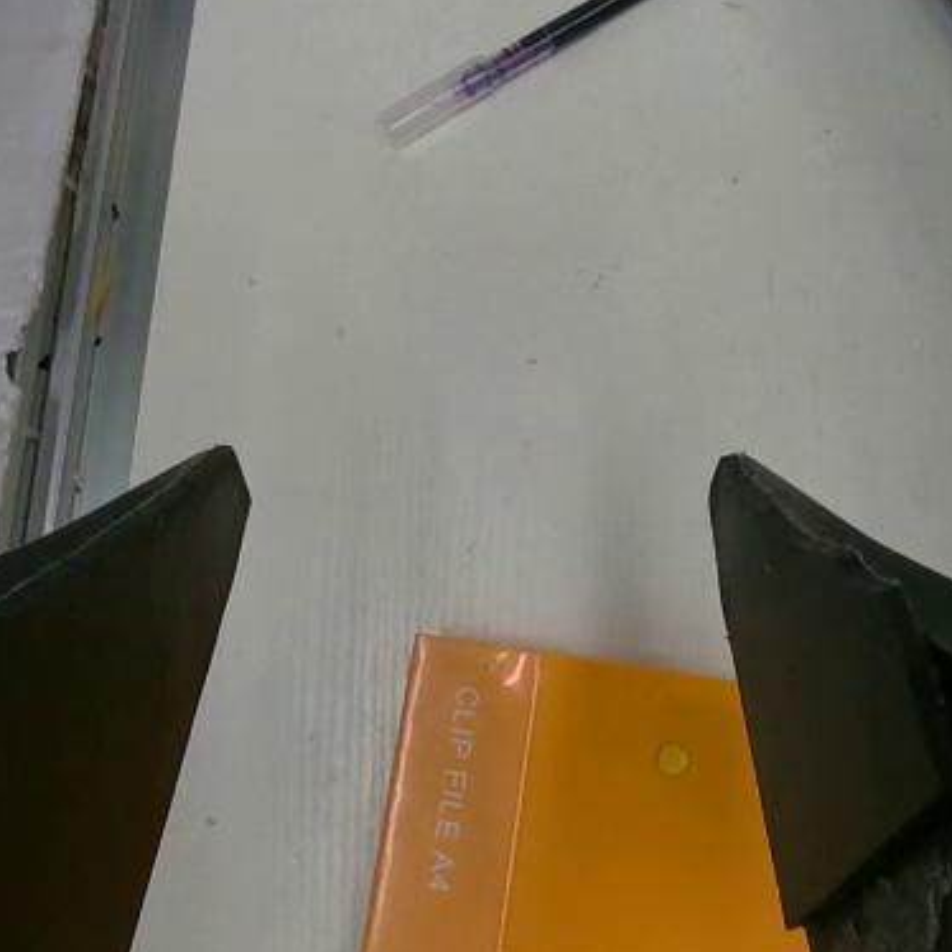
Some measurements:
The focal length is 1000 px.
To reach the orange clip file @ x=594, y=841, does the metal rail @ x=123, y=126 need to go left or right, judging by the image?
right

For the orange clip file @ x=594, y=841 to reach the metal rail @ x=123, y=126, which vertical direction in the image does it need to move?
up

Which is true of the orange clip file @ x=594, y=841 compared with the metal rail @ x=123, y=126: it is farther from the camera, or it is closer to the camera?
closer

